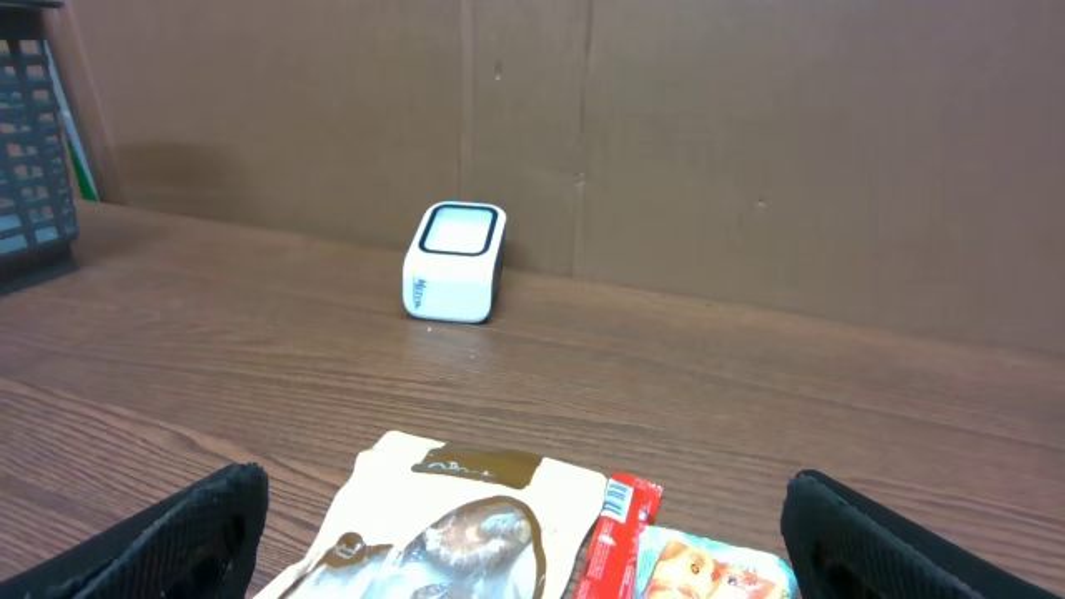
From this photo, how wide is the white barcode scanner?
A) 9.3 centimeters B) 14.5 centimeters
A)
Which one is closer up, the thin red stick pack or the white barcode scanner?
A) the thin red stick pack B) the white barcode scanner
A)
How far is the white barcode scanner near (455, 263) away from the thin red stick pack near (611, 533)?
A) 29.6 centimeters B) 20.3 centimeters
A)
